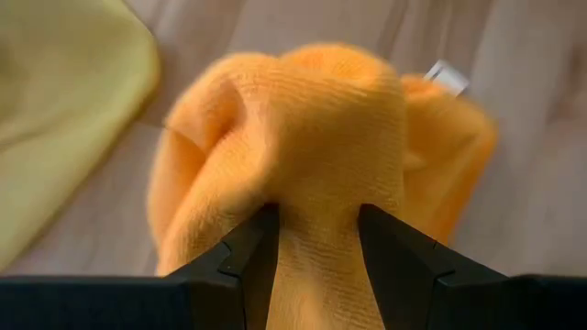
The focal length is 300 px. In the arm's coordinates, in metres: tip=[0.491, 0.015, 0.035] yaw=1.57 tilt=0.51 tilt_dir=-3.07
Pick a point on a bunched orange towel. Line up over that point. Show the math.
Bunched orange towel: at (312, 157)
Going straight down, the gripper lands at: (323, 219)
Offset right in the image ≈ -0.004 m
Offset up in the image ≈ 0.019 m
Image right, in the arm's axes = (cos(yaw), sin(yaw)) = (cos(1.57), sin(1.57)) = (0.001, 1.000)
Image up, in the arm's axes = (-sin(yaw), cos(yaw)) = (-1.000, 0.001)
Move = offset right × image right + offset up × image up = -0.004 × (0.001, 1.000) + 0.019 × (-1.000, 0.001) = (-0.019, -0.004) m
Goal = tip + move = (0.491, 0.015) + (-0.019, -0.004) = (0.472, 0.011) m
Distance to move = √((-0.019)² + (-0.004)²) = 0.019 m
Lined up already (within 0.02 m)? 0.019 < 0.02, so yes
